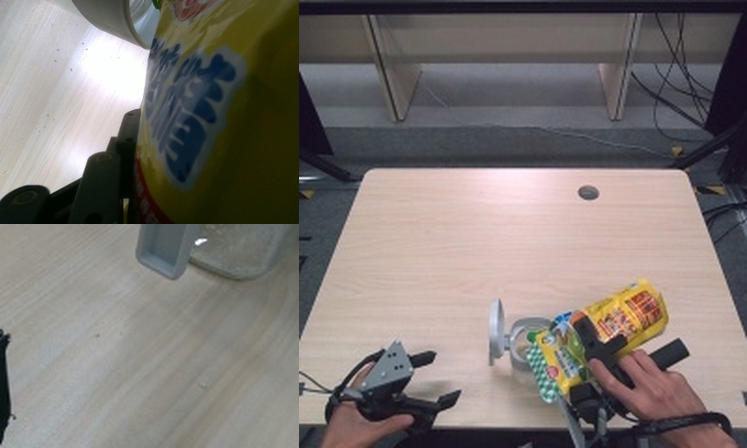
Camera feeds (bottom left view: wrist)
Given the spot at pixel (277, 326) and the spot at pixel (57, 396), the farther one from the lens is the spot at pixel (277, 326).
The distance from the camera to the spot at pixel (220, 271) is 20.4 centimetres.
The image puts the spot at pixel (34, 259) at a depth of 20.0 centimetres.
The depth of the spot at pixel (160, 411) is 15.9 centimetres.
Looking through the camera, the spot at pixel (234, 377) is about 17.3 centimetres away.
